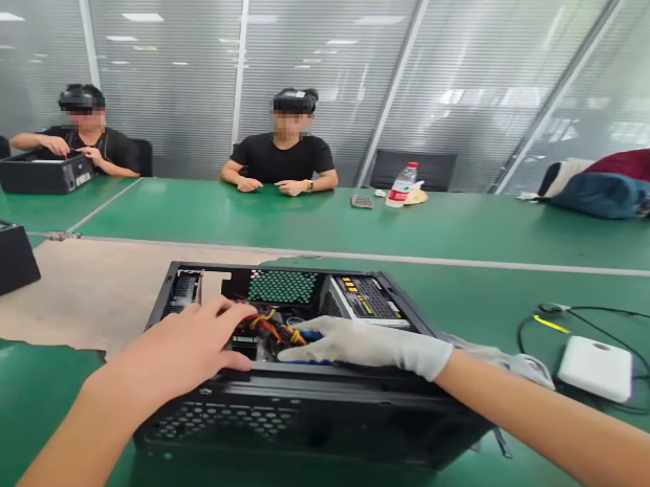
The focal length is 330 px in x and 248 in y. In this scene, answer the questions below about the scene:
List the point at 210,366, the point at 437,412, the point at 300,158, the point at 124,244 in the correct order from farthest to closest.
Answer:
the point at 300,158 > the point at 124,244 > the point at 437,412 > the point at 210,366

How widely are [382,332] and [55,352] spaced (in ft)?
1.61

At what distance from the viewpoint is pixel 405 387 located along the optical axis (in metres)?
0.38

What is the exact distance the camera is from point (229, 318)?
1.015 ft

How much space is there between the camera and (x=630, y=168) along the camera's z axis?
2305 mm

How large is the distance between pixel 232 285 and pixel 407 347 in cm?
30.0

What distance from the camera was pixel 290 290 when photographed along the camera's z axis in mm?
586

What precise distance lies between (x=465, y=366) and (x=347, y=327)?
10.4 cm

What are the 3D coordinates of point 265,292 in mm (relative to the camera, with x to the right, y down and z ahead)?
(-103, 113, 577)

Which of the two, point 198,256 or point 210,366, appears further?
point 198,256

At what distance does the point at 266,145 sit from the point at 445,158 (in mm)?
1366

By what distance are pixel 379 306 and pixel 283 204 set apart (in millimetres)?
997

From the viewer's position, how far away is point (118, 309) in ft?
1.83

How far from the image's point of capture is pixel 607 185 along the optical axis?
1750 mm

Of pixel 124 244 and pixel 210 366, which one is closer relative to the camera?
pixel 210 366

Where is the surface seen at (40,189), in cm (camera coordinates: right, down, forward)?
(-116.6, -30.4, 108.5)

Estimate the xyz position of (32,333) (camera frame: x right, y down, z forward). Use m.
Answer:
(-0.496, 0.214, 0.450)

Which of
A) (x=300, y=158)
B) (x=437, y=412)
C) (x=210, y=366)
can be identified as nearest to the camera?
(x=210, y=366)

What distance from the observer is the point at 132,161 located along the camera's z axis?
1529 millimetres

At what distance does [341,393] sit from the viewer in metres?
0.34

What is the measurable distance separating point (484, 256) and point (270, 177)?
92.2 cm

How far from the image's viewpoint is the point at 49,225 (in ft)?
2.70
